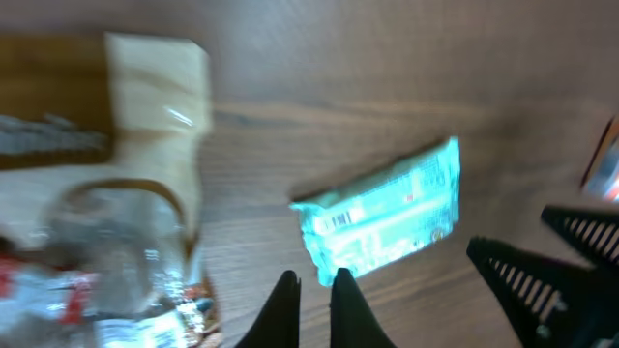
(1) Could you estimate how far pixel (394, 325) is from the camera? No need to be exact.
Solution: Approximately 314 millimetres
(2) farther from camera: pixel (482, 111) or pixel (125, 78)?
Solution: Pixel (482, 111)
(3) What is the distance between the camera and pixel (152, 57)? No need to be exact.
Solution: Approximately 166 millimetres
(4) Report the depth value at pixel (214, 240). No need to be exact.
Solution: Approximately 222 millimetres
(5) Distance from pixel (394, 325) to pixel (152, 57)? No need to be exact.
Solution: Approximately 309 millimetres
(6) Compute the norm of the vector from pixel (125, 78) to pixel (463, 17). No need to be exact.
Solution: Approximately 220 millimetres
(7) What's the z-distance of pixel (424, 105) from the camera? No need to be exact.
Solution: Approximately 235 millimetres
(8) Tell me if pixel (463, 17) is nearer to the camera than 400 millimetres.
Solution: Yes
